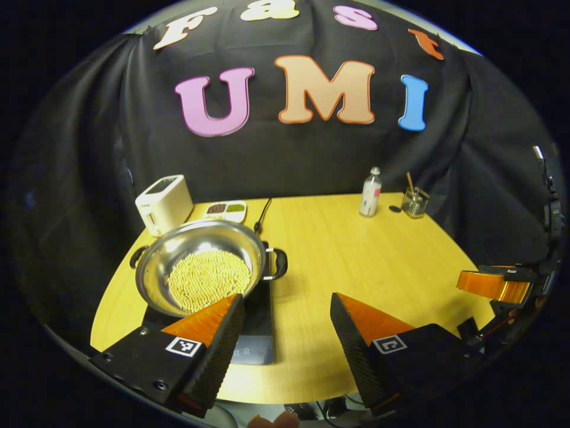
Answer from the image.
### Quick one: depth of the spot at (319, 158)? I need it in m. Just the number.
0.652

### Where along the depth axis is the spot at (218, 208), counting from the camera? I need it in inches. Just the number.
26.8

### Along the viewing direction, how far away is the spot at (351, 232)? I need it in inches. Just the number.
21.5

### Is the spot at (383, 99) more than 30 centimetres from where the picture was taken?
Yes.

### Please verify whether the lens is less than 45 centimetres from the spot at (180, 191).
No.

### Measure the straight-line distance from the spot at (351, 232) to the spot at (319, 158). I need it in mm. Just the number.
318

